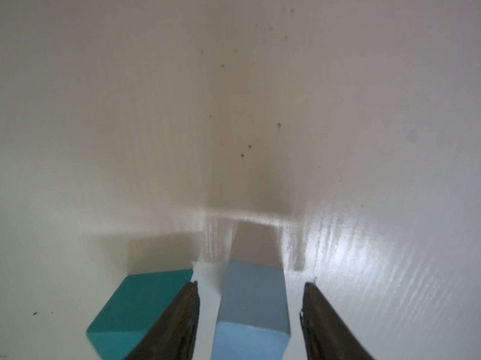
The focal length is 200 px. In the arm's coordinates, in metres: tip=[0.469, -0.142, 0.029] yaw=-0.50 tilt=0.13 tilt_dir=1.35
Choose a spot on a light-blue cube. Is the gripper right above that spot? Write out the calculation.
Light-blue cube: at (252, 305)
Where the gripper would land: (250, 292)
Offset right in the picture ≈ 0.001 m
Offset up in the picture ≈ 0.006 m (measured in the arm's xy plane; from this camera angle, the point appears below the landing spot)
Picture right, in the arm's axes = (cos(yaw), sin(yaw)) = (cos(-0.50), sin(-0.50)) = (0.878, -0.479)
Picture up, in the arm's axes = (-sin(yaw), cos(yaw)) = (0.479, 0.878)
Move = offset right * picture right + offset up * picture up = 0.001 * (0.878, -0.479) + 0.006 * (0.479, 0.878) = (0.004, 0.005) m
Target = tip + move = (0.469, -0.142) + (0.004, 0.005) = (0.473, -0.137) m
Length of the move = sqrt(0.004^2 + 0.005^2) = 0.006 m
Lined up (within 0.02 m)? 0.006 < 0.02, so yes
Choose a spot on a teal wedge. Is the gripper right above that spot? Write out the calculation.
Teal wedge: at (140, 305)
Where the gripper would land: (250, 292)
Offset right in the picture ≈ -0.052 m
Offset up in the picture ≈ -0.005 m
Picture right, in the arm's axes = (cos(yaw), sin(yaw)) = (cos(-0.50), sin(-0.50)) = (0.878, -0.479)
Picture up, in the arm's axes = (-sin(yaw), cos(yaw)) = (0.479, 0.878)
Move = offset right * picture right + offset up * picture up = -0.052 * (0.878, -0.479) + (-0.005) * (0.479, 0.878) = (-0.048, 0.021) m
Target = tip + move = (0.469, -0.142) + (-0.048, 0.021) = (0.421, -0.121) m
Length of the move = sqrt((-0.048)^2 + 0.021^2) = 0.052 m
Lined up (within 0.02 m)? 0.052 >= 0.02, so no
